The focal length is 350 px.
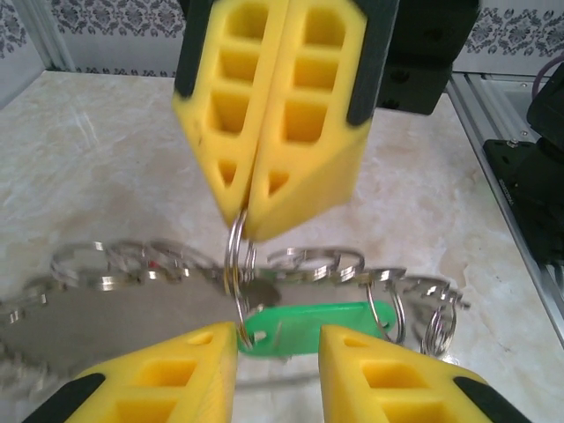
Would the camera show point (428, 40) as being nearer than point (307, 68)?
No

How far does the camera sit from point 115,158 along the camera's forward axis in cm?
45.5

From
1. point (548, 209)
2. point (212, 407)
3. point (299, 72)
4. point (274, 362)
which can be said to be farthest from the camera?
point (548, 209)

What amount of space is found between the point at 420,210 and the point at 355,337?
347 millimetres

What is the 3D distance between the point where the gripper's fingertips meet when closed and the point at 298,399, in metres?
0.200

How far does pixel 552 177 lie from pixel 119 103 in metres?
0.588

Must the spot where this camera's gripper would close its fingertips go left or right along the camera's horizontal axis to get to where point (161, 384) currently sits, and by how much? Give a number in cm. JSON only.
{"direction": "left", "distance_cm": 2.5}

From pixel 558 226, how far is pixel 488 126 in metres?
0.201

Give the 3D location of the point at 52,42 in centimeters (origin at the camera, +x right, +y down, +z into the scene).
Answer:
(-42.2, -32.4, 64.6)

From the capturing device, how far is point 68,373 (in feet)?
0.899

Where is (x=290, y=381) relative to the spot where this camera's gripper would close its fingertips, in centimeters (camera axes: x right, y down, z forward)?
(1.0, 9.7, 17.8)

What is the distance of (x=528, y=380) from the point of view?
0.272 metres

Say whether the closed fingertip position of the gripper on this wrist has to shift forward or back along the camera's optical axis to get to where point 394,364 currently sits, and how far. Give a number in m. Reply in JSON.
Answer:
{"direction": "back", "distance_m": 0.023}

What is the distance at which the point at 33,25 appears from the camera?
0.618 metres

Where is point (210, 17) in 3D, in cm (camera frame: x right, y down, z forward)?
(-1.7, -5.0, 8.6)

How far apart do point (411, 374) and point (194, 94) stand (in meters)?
0.080

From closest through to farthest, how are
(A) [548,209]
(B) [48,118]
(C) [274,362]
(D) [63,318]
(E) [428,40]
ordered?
(E) [428,40] → (C) [274,362] → (D) [63,318] → (A) [548,209] → (B) [48,118]

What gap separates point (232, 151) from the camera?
84 mm

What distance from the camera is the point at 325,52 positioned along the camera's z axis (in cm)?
8.2

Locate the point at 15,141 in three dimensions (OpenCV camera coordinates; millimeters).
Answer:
(-365, -102, 479)

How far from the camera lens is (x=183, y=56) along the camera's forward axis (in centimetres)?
8.7

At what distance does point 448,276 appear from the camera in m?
0.336

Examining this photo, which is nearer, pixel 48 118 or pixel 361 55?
pixel 361 55

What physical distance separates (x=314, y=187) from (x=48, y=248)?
0.368m

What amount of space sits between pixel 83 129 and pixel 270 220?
1.675 feet

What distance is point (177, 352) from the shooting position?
2.85 inches

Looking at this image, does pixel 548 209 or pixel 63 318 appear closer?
pixel 63 318
